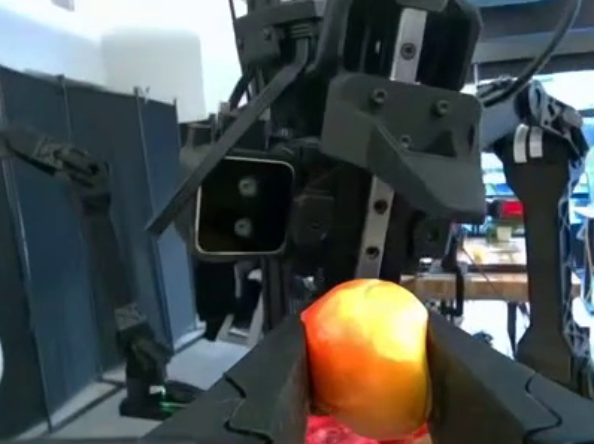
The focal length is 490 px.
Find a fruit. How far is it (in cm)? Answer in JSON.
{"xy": [364, 322], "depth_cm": 8.1}
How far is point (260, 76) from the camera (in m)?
0.260
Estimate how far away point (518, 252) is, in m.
1.879
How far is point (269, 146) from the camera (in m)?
0.213
